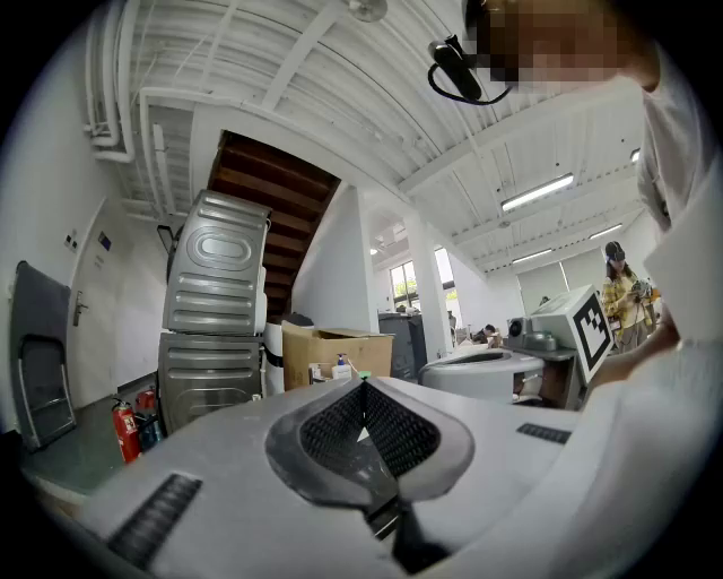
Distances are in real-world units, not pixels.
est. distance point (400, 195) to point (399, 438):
234 cm
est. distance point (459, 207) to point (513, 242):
268 cm
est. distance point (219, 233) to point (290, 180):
118 cm
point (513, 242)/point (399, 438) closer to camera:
point (399, 438)
